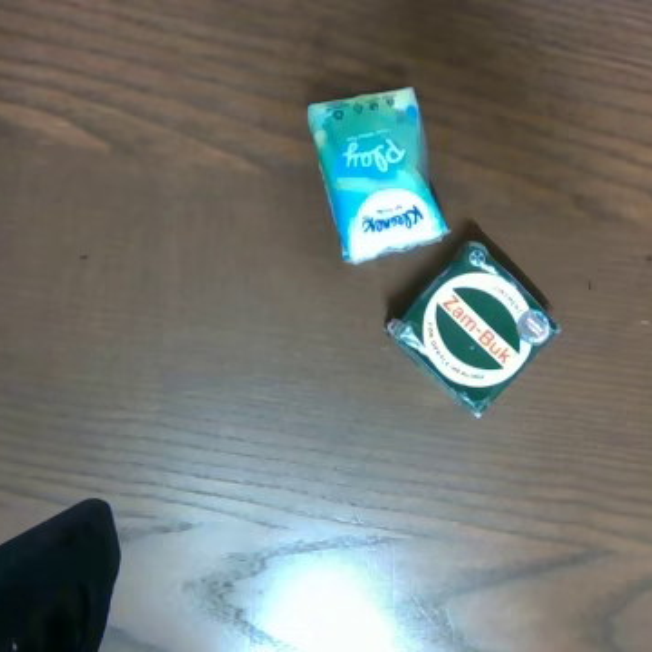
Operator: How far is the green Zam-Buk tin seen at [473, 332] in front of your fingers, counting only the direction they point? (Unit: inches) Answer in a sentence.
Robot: The forward distance from the fingertips along the tool axis to the green Zam-Buk tin is 7.4 inches.
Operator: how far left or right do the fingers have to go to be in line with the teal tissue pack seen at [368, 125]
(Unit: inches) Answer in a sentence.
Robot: To be in line with the teal tissue pack, the fingertips should slide 0.6 inches left.
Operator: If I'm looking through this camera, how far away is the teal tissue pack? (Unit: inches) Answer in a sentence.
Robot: The photo places the teal tissue pack at a depth of 10.8 inches.
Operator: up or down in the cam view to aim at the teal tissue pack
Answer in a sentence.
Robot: To be aimed dead at the teal tissue pack, I should move in my camera view up.
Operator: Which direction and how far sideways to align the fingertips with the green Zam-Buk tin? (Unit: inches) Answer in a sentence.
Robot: To line the gripper up with the green Zam-Buk tin, it needs to move 1.4 inches right.
